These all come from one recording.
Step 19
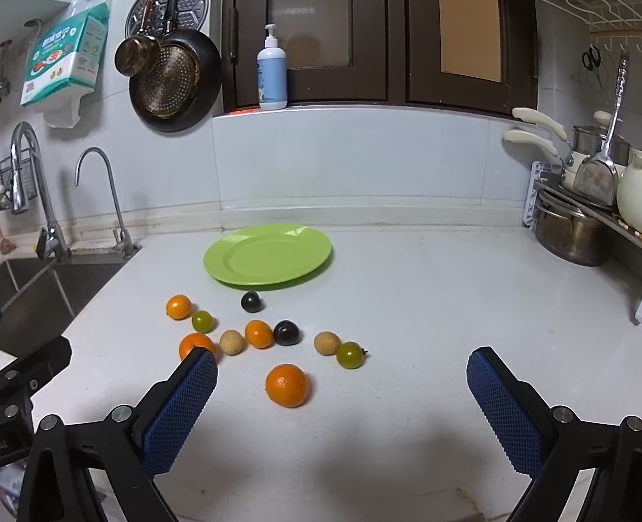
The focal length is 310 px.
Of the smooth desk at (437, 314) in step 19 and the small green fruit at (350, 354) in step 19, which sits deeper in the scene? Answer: the smooth desk
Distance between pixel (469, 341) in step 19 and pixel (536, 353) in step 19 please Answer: ~9.1 centimetres
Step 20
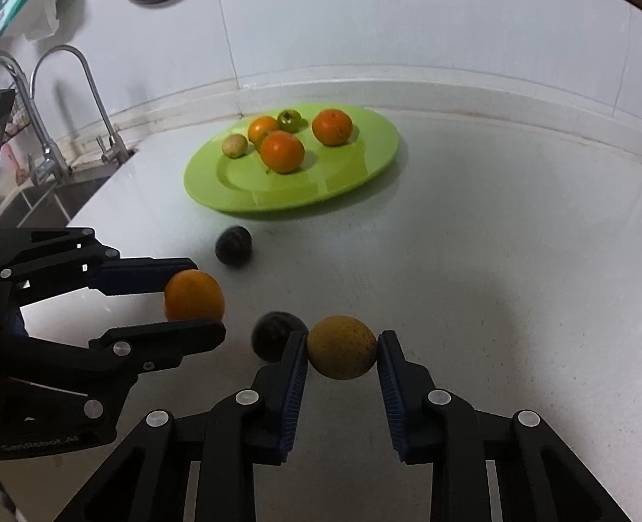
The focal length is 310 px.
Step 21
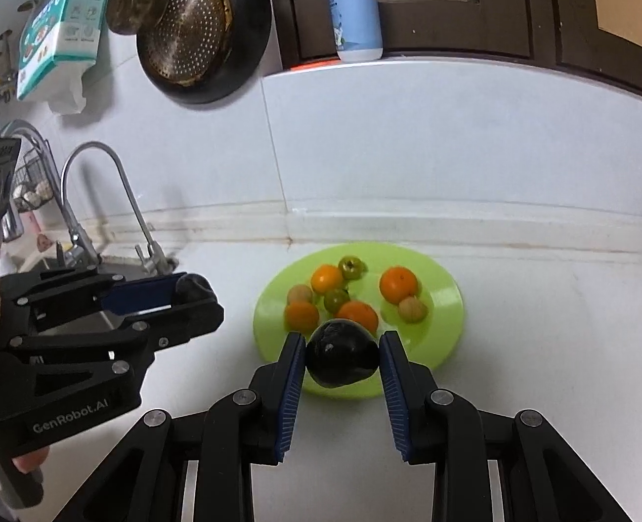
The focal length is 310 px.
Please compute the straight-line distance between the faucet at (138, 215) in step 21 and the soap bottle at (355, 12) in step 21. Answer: ~42.3 centimetres
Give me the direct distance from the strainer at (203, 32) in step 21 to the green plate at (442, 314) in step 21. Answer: ~42.6 centimetres
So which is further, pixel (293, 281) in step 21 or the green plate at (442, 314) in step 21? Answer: pixel (293, 281) in step 21
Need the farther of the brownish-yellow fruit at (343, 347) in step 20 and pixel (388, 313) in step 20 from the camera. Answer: pixel (388, 313) in step 20
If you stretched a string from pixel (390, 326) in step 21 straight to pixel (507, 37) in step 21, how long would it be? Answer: ~41.0 centimetres
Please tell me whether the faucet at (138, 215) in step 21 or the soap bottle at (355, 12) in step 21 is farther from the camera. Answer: the faucet
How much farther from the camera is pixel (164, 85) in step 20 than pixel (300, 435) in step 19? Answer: 17.8 centimetres
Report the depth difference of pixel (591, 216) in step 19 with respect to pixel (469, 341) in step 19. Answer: ~7.2 centimetres
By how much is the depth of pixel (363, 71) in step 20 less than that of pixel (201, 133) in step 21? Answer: 6.3 centimetres
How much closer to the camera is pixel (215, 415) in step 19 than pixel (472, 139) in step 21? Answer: 6.9 centimetres
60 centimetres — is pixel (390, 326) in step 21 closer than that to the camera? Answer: yes
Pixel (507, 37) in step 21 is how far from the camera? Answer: ~26.9 centimetres
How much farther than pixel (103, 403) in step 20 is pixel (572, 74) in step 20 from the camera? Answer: ~17.5 centimetres
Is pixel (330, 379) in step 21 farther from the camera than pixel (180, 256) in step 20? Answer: no
